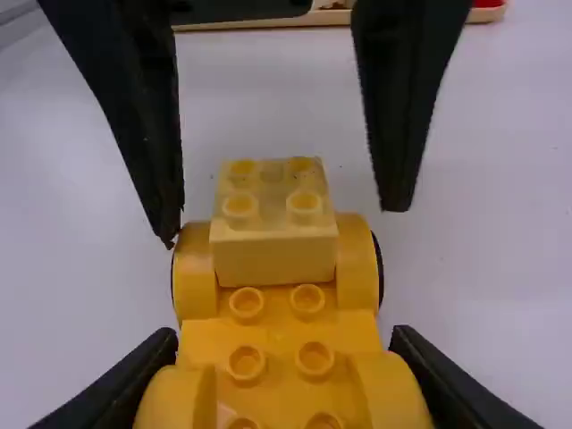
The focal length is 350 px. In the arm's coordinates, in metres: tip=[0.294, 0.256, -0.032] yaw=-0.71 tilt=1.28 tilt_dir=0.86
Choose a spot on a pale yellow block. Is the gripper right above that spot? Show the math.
Pale yellow block: at (275, 257)
Spot straight below the gripper: (289, 347)
Offset right in the picture: about -0.003 m
Offset up in the picture: about 0.013 m
Picture right, in the arm's axes = (cos(yaw), sin(yaw)) = (cos(-0.71), sin(-0.71)) = (0.758, -0.652)
Picture up, in the arm's axes = (-sin(yaw), cos(yaw)) = (0.652, 0.758)
Move = offset right * picture right + offset up * picture up = -0.003 * (0.758, -0.652) + 0.013 * (0.652, 0.758) = (0.006, 0.012) m
Goal = tip + move = (0.294, 0.256) + (0.006, 0.012) = (0.300, 0.268) m
Length of the move = sqrt(0.006^2 + 0.012^2) = 0.013 m
Lined up (within 0.02 m)? 0.013 < 0.02, so yes
